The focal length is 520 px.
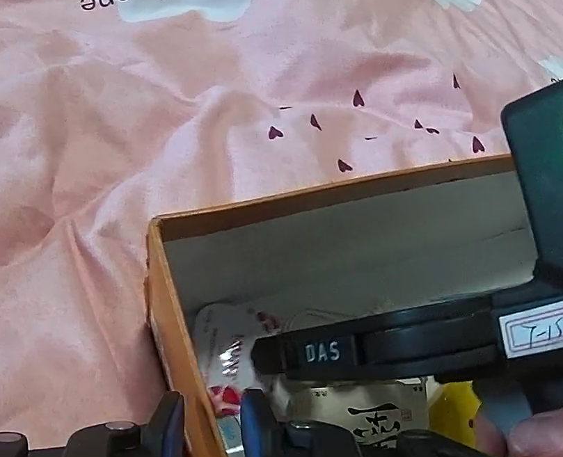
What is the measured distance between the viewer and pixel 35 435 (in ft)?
0.569

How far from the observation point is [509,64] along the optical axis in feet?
1.742

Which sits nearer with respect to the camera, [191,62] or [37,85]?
[37,85]

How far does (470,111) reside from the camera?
1.453ft

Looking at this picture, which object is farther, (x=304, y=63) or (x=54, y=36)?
(x=304, y=63)

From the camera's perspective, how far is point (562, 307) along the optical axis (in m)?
0.125

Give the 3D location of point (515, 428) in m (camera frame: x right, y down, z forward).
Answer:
(0.078, 0.062, 0.148)

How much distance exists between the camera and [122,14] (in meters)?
0.425

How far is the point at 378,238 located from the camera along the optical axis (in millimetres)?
269

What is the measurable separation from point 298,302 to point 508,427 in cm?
15.6

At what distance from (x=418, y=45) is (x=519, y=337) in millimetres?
406

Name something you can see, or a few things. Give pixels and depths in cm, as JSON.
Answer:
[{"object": "pink quilt", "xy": [3, 198], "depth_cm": 24.6}]

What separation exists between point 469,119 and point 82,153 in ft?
1.064

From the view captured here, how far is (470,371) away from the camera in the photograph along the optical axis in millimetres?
138

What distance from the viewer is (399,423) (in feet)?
0.807

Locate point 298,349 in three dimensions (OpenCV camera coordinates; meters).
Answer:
(0.006, 0.041, 0.173)

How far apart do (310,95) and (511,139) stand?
1.031 ft

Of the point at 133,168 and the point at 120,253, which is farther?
the point at 133,168
